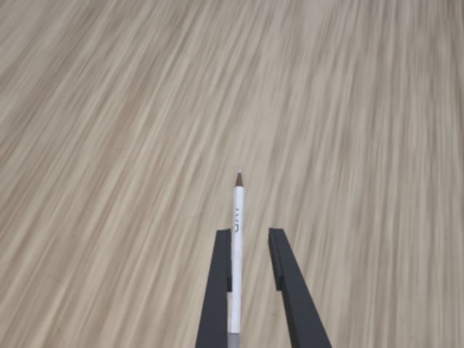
- With 0.06 m more along my pointing direction, would I still be short of the pencil?
[a] No
[b] Yes
- a
- Sideways adjustment for the pencil? Give it in m.
- left by 0.005 m
- Find: distance between gripper tips and point <135, 208>.
[a] 0.110 m
[b] 0.069 m
- a
- Fingertips to point <452, 280>, what's the distance?
[a] 0.177 m
[b] 0.274 m
- a
- How far forward, along the gripper's axis, is point <246, 49> from the tips of the jaws?
[a] 0.200 m
[b] 0.423 m
- a
